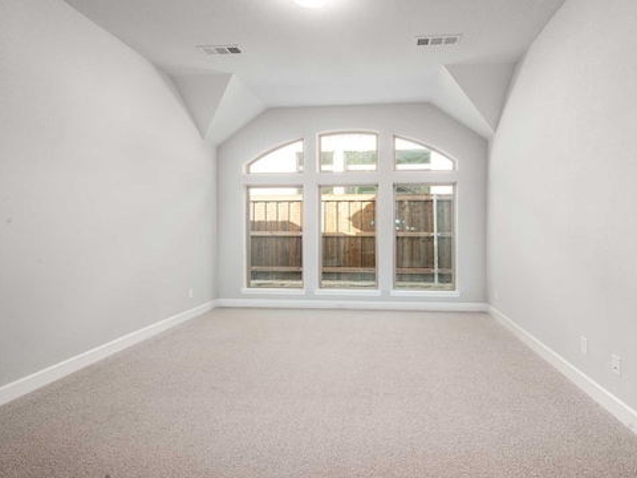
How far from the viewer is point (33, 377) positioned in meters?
2.76

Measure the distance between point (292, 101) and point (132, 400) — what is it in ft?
13.3

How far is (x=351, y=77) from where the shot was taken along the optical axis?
4.39 meters

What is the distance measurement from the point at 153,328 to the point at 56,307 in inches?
49.1

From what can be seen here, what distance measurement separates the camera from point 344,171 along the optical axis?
551 cm

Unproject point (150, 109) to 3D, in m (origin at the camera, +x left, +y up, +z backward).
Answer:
(1.67, 1.29, -4.05)

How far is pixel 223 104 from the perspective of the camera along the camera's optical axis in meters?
4.71

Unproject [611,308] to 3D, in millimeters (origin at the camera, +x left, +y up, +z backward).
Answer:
(-1703, -405, -2187)

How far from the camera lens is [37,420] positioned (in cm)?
229

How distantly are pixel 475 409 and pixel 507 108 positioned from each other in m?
3.25

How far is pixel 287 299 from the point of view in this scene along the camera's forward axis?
558 centimetres

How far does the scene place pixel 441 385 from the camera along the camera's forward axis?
2.62 meters

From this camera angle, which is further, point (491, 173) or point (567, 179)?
point (491, 173)

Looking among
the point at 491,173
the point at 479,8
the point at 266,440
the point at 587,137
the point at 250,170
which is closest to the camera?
the point at 266,440

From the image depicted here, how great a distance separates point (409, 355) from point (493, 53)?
2.98 meters

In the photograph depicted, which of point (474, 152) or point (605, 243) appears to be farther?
point (474, 152)

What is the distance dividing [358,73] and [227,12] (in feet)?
5.35

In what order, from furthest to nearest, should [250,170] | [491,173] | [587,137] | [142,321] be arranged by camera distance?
[250,170] > [491,173] > [142,321] > [587,137]

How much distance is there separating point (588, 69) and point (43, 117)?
3678 mm

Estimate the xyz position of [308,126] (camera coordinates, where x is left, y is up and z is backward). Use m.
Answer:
(0.13, 1.57, -5.52)

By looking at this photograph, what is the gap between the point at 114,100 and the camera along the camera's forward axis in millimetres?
3537

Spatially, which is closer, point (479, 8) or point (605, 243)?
point (605, 243)

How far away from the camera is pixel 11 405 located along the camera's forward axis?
251cm
